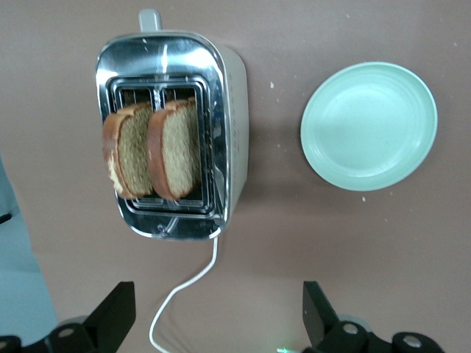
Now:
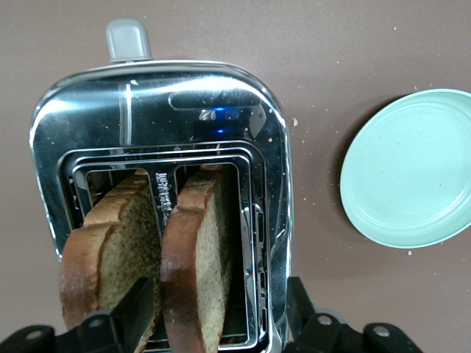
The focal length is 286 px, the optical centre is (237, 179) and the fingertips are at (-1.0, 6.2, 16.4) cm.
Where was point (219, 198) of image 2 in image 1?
[193, 115]
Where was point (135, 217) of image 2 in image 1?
[144, 119]
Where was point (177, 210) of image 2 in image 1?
[161, 108]
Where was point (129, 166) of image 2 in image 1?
[142, 87]
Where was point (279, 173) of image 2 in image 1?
[216, 94]
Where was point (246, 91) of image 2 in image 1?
[199, 48]
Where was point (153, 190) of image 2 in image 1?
[152, 101]
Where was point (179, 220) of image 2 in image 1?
[159, 111]
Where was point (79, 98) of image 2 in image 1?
[119, 48]
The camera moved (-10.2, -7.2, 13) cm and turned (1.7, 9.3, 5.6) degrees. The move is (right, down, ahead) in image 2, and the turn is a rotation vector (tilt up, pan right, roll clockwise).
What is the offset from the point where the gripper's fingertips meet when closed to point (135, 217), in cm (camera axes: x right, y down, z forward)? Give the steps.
Same point in image 1: (144, 119)
Lens distortion: small
Without the rotation = (144, 119) rotated by (-1.7, -9.3, -5.6) degrees = (85, 136)
Disparity in y = 136 - 217 = -81 px
Pixels from centre = 136 - 179 = -43 px
Depth = (focal length × move down - pixels from centre × move ahead) / disparity = (286 × (-7.2) - (-43) × 13) / (-81) = (-2059.2 - (-559)) / (-81) = -1500.2 / (-81) = 18.5 cm
Right of the camera = (x - centre x) × depth / focal length = (135 - 237) × 18.5 / 286 = -6.6 cm
Down from the camera = (y - centre y) × depth / focal length = (217 - 179) × 18.5 / 286 = 2.5 cm
From the fingertips = (right, down, depth) - fingertips = (-6.6, 2.5, 18.5) - (-1.0, 6.2, 16.4) = (-5.6, -3.7, 2.1) cm
If I closed now, would that point be between the fingertips? no
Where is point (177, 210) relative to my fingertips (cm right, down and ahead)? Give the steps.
Same point in image 1: (161, 108)
Lens distortion: small
Without the rotation = (161, 108) rotated by (-1.7, -9.3, -5.6) degrees = (103, 123)
Disparity in y = 123 - 210 = -87 px
Pixels from centre = 123 - 179 = -56 px
Depth = (focal length × move down - pixels from centre × move ahead) / disparity = (286 × (-7.2) - (-56) × 13) / (-87) = (-2059.2 - (-728)) / (-87) = -1331.2 / (-87) = 15.3 cm
Right of the camera = (x - centre x) × depth / focal length = (177 - 237) × 15.3 / 286 = -3.2 cm
Down from the camera = (y - centre y) × depth / focal length = (210 - 179) × 15.3 / 286 = 1.7 cm
From the fingertips = (right, down, depth) - fingertips = (-3.2, 1.7, 15.3) - (-1.0, 6.2, 16.4) = (-2.2, -4.5, -1.1) cm
If I closed now, would that point be between the fingertips? no
